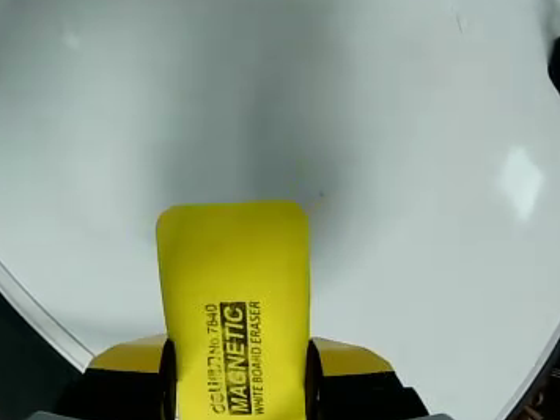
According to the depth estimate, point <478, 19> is 19.6 cm from the camera.
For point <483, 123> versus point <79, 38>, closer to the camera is point <79, 38>.
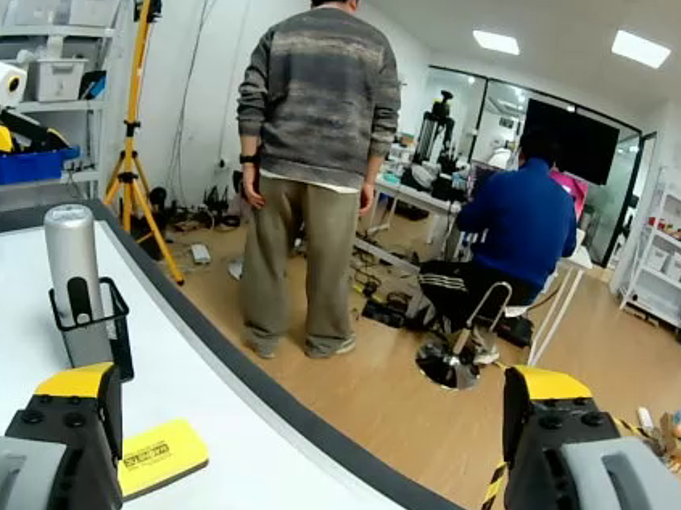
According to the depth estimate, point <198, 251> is 210.3 cm from the camera.
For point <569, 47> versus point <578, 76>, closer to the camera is point <569, 47>.
